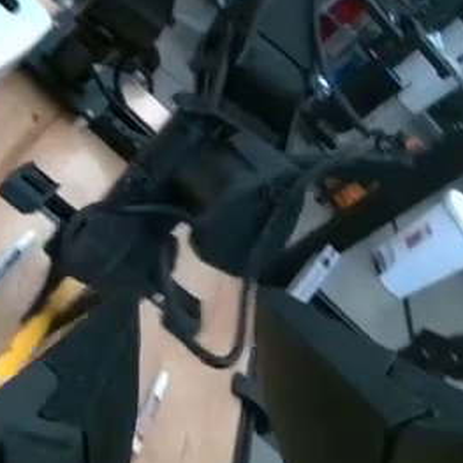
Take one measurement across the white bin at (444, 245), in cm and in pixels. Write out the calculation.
True size ~ 36.2 cm
Edges: (420, 219), (445, 277)
Apparent size = sqrt((445 - 420)**2 + (277 - 219)**2) = 63 px
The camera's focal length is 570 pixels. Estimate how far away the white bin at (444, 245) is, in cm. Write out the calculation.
Depth = focal length * true size / apparent size = 570 * 36.2 / 63 = 327.5 cm
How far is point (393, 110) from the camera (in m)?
4.014
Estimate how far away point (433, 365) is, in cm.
74.7
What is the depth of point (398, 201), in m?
0.621
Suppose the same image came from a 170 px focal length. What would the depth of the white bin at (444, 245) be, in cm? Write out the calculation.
Depth = focal length * true size / apparent size = 170 * 36.2 / 63 = 97.7 cm
